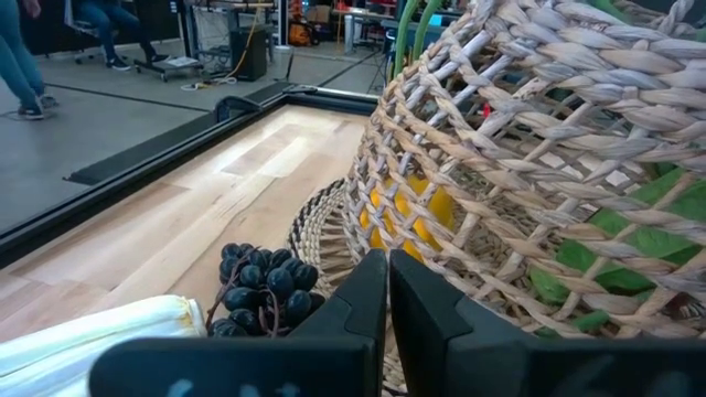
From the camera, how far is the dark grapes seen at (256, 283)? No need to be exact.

7in.

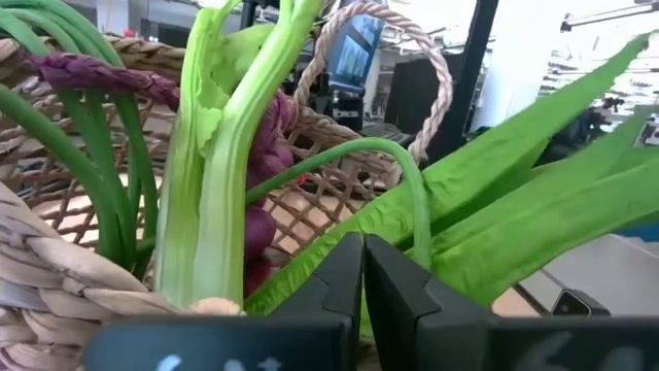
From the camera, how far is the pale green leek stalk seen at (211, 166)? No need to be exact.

5in.

